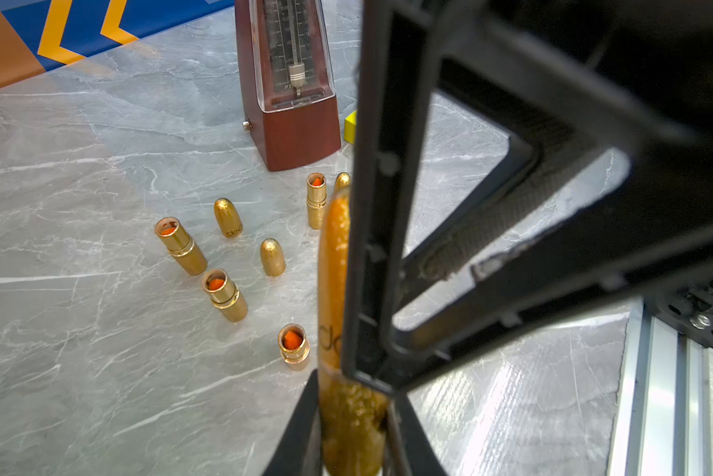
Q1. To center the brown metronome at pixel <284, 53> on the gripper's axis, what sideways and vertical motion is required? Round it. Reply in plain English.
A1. 6 cm left and 10 cm up to line up with the brown metronome at pixel <284, 53>.

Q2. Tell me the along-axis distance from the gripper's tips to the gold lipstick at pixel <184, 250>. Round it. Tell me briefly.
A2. 12 cm ahead.

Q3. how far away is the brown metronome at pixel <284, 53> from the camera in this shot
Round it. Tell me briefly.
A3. Estimated at 25 cm.

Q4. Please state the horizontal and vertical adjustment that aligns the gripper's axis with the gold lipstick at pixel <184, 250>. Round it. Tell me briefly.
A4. Shift 13 cm left and 3 cm down.

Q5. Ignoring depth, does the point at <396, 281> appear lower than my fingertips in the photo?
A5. No.

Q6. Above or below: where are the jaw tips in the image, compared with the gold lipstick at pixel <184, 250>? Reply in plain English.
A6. In the image, the jaw tips are below the gold lipstick at pixel <184, 250>.

